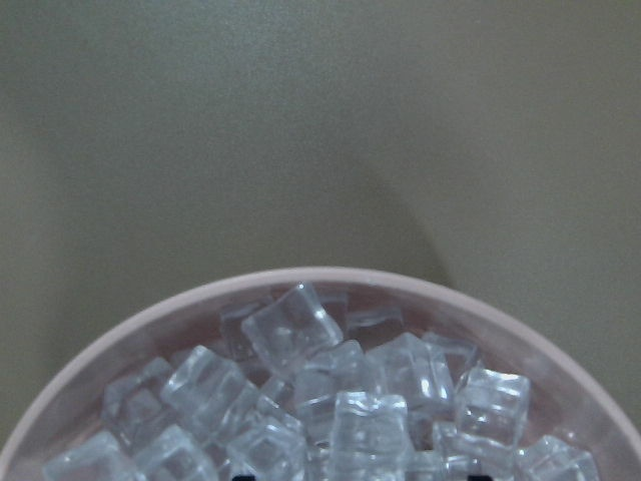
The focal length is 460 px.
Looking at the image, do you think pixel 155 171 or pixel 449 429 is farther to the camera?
pixel 155 171

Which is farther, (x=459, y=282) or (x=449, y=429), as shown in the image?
(x=459, y=282)

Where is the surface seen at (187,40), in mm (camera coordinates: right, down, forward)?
(-62, -92, 215)

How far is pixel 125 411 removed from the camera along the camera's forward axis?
0.156 m

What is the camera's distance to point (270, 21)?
213mm

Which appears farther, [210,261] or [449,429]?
[210,261]

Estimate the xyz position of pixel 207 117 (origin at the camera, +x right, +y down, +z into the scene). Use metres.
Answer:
(-0.053, -0.057, 0.217)

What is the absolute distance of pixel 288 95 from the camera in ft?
0.705

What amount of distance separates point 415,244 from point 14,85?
204mm

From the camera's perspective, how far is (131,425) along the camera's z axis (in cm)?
15.5

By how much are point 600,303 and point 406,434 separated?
126 mm

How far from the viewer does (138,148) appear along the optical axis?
0.219 meters

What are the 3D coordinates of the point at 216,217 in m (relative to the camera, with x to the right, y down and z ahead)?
(-0.050, -0.010, 0.220)

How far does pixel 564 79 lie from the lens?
21.0cm

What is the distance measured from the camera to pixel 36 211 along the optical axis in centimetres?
22.3

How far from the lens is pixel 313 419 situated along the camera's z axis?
156mm

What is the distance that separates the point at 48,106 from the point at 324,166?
0.439 ft

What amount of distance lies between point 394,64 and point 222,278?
128mm

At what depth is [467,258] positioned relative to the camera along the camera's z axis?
0.711 feet

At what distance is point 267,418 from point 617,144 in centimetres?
19.3

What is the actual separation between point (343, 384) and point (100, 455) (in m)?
0.082
